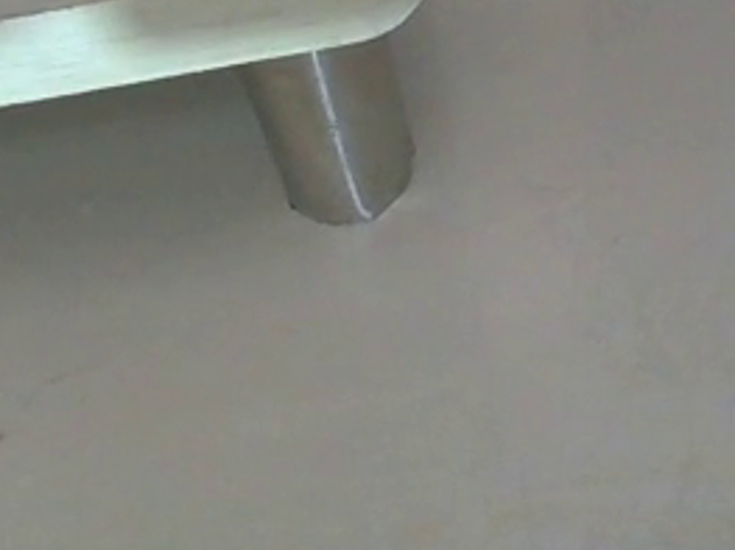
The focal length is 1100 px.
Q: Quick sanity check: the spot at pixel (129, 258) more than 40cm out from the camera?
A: No
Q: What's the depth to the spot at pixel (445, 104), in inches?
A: 8in
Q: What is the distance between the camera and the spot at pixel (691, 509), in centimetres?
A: 15cm
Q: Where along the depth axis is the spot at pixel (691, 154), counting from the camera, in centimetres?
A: 18cm
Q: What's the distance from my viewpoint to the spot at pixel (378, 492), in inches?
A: 6in
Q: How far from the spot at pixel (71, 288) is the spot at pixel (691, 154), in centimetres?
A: 11cm
